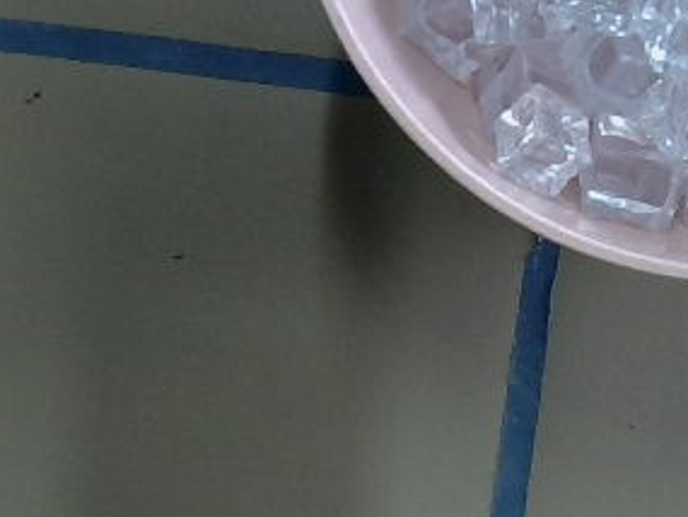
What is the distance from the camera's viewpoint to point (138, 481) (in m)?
0.352

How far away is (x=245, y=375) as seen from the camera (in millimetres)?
347

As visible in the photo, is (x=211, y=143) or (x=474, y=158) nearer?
(x=474, y=158)

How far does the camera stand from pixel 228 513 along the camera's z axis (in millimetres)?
348

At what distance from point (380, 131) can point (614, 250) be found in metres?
0.117

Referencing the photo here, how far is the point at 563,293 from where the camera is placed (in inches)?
13.14

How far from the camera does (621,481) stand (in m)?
0.331

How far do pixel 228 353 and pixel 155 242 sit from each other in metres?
0.041

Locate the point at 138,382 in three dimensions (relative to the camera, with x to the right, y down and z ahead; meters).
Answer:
(-0.063, 0.039, 0.352)

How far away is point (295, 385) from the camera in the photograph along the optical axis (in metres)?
0.345

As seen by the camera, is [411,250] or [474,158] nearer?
[474,158]

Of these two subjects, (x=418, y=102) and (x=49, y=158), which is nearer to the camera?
(x=418, y=102)

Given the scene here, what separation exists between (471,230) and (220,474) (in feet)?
0.354

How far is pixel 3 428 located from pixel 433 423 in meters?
0.133

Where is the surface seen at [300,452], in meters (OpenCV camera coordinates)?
(-0.013, 0.060, 0.345)

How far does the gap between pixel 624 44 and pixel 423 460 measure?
14.0 centimetres

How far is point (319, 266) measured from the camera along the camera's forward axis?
13.56 inches

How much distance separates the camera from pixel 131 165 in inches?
13.91

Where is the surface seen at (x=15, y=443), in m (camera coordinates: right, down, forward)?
(-0.101, 0.057, 0.357)

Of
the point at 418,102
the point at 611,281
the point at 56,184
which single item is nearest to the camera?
the point at 418,102

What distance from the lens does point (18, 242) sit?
1.175 ft

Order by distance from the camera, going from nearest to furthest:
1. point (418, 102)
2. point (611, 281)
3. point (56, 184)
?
point (418, 102), point (611, 281), point (56, 184)

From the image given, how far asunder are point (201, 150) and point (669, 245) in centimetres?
15.6
